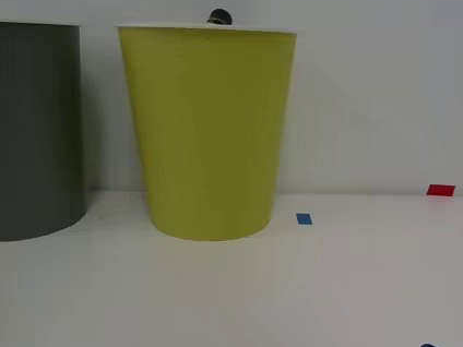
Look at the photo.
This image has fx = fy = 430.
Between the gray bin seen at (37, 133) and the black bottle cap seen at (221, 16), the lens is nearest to the gray bin.
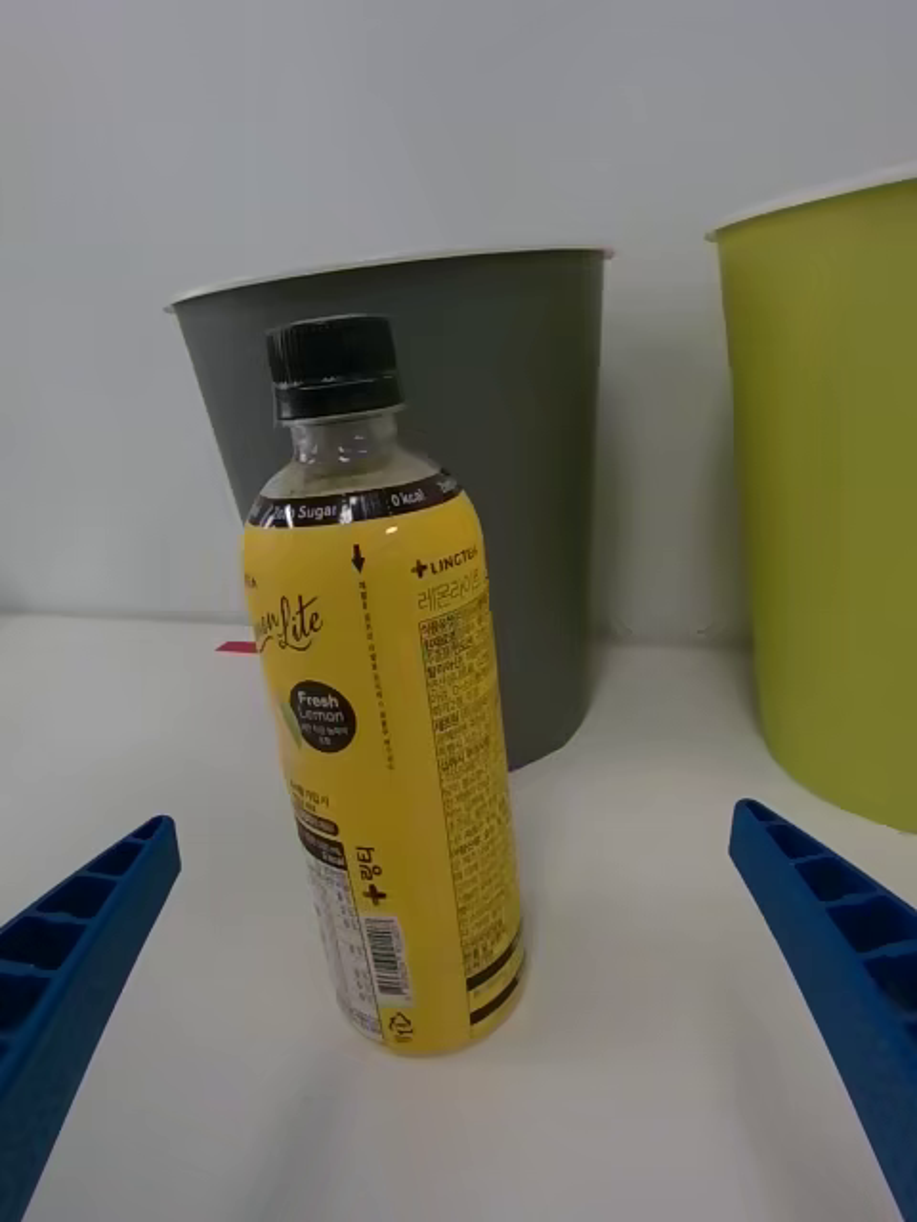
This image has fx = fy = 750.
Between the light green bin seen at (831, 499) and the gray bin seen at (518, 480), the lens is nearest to the light green bin.
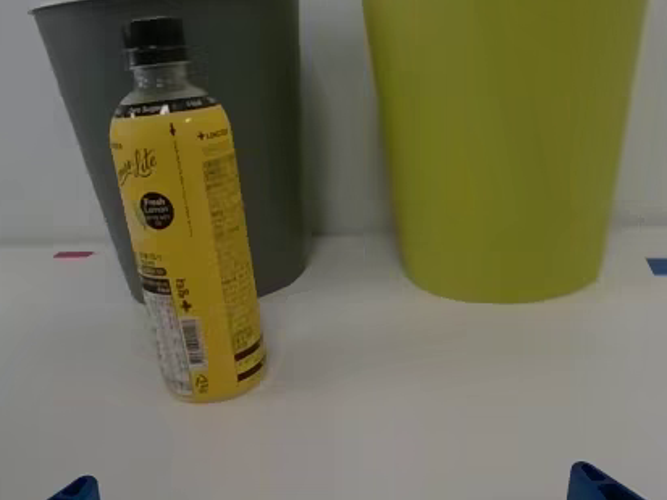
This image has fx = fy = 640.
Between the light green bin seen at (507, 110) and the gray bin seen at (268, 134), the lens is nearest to the light green bin.
